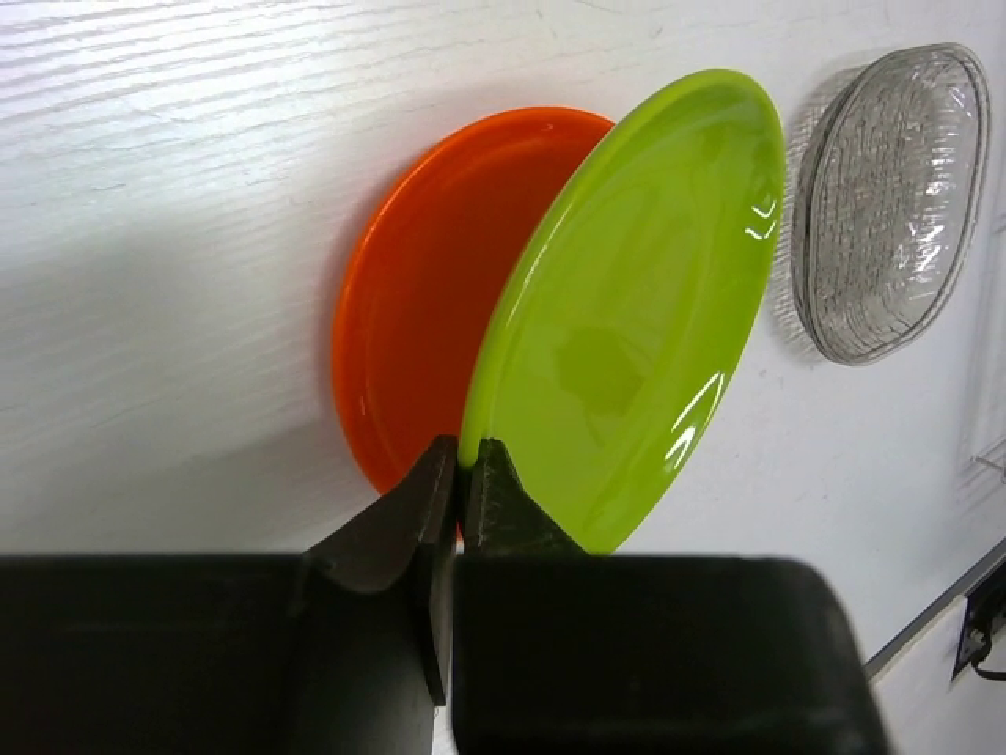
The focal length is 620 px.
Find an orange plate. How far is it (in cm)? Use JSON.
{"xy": [442, 244], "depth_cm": 18.8}
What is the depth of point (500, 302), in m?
0.126
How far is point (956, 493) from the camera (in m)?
0.481
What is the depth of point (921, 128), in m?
0.311
